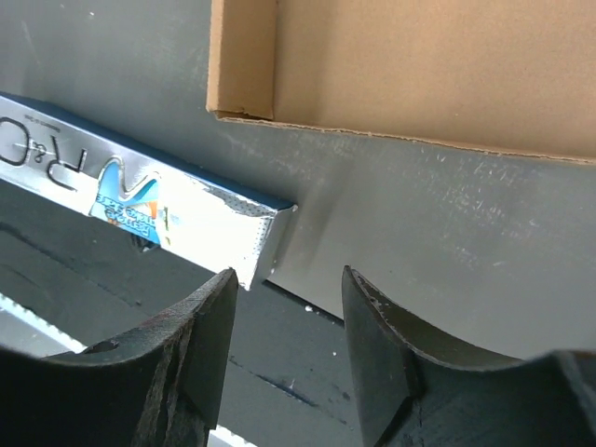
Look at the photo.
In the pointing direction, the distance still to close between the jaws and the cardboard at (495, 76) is 0.088 m.
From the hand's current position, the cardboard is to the right.
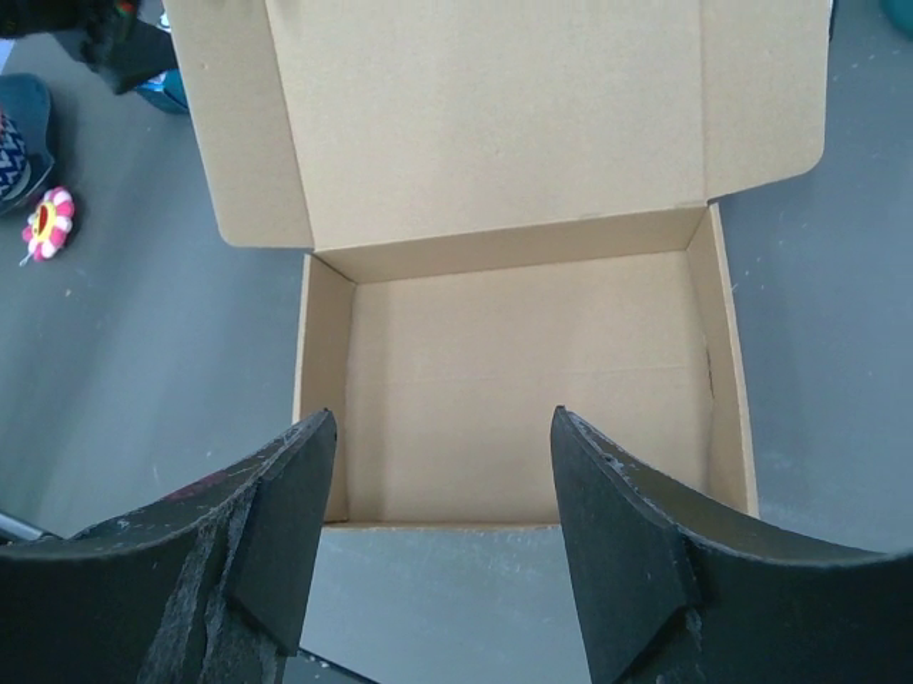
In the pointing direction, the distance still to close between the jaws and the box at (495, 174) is 0.217 m.
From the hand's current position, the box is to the right.
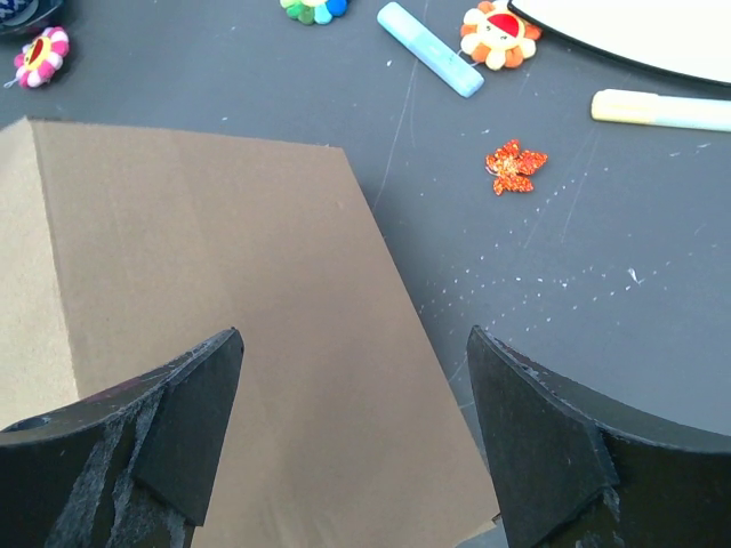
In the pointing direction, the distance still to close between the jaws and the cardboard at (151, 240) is 0.069 m.
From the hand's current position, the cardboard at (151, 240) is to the left.
